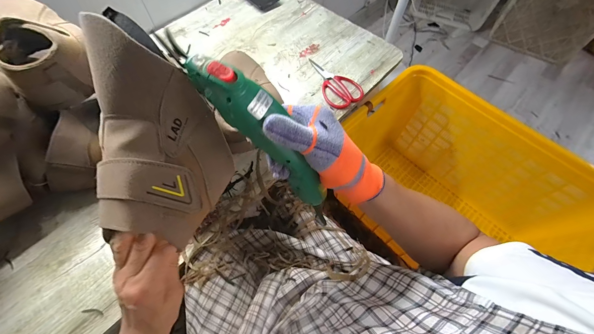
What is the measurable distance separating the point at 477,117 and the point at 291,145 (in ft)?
2.992

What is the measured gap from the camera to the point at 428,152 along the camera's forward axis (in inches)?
44.59

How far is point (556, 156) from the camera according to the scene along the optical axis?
0.782 m

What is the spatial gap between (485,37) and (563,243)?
136.9 centimetres

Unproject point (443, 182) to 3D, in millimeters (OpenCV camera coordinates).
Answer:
(634, 68, 1148)

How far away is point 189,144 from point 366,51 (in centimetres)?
68.2

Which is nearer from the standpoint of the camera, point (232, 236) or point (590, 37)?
point (232, 236)

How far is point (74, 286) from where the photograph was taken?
1.523 ft

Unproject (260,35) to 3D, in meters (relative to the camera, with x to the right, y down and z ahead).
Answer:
(-0.110, -0.398, 0.800)

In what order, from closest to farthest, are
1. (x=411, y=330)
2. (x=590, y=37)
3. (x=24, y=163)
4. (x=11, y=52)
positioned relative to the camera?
(x=411, y=330), (x=11, y=52), (x=24, y=163), (x=590, y=37)

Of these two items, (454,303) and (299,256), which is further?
(299,256)

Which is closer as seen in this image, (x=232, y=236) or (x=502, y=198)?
(x=232, y=236)

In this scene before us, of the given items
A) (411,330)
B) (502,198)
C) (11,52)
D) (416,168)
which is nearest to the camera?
(411,330)

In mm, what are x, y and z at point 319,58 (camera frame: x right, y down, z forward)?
(63, -308, 753)

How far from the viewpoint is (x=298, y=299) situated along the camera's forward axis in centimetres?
49.5

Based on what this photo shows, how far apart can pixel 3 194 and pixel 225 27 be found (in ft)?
2.187

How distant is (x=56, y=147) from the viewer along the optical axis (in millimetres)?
481

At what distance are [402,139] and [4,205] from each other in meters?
1.238

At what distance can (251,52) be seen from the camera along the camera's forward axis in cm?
76.7

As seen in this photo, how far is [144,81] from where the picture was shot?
224mm

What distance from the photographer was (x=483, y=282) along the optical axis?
24.9 cm

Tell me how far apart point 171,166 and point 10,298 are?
0.472 meters

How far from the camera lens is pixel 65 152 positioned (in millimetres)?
490
